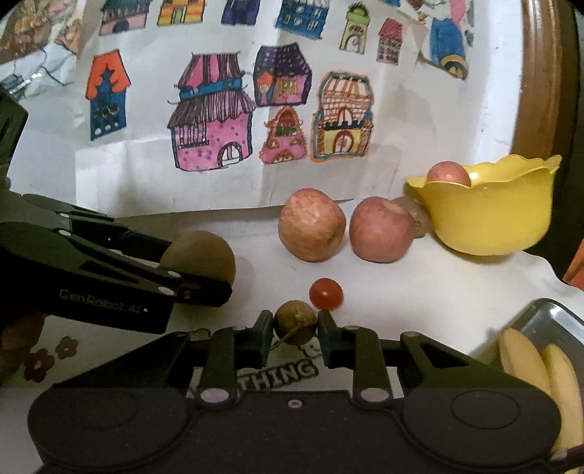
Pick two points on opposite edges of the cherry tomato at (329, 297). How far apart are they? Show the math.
Physical span ≈ 2.6 cm
Endpoints: (314, 282), (338, 307)
Span in the image = √((338 − 314)² + (307 − 282)²) = 35 px
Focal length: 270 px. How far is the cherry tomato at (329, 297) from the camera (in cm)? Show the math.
Depth = focal length × physical span / span in the image = 270 × 2.6 / 35 = 20.1 cm
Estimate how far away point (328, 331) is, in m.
0.105
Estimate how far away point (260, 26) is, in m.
0.181
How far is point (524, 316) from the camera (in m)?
0.194
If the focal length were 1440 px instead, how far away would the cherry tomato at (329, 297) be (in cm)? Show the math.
Depth = focal length × physical span / span in the image = 1440 × 2.6 / 35 = 107.0 cm
